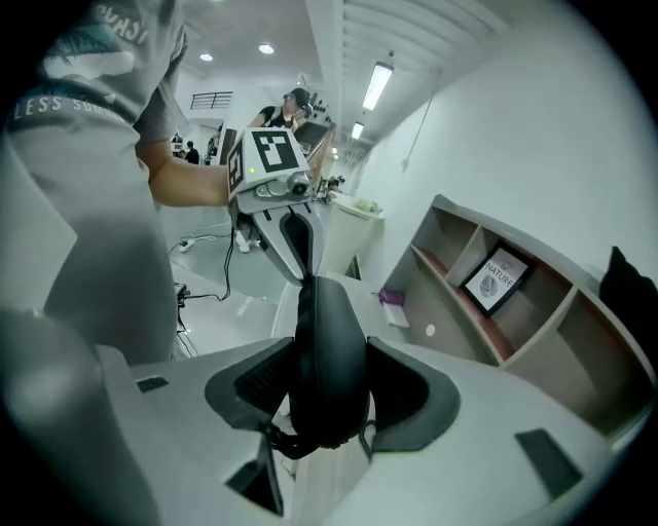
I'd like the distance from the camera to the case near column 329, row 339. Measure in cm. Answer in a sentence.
It's about 9.3 cm away.
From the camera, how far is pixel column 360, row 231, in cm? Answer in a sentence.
It's roughly 127.5 cm from the lens.
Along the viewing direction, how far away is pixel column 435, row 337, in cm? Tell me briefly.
Roughly 51.7 cm from the viewpoint.
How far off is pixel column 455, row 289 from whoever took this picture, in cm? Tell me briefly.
About 41.4 cm.
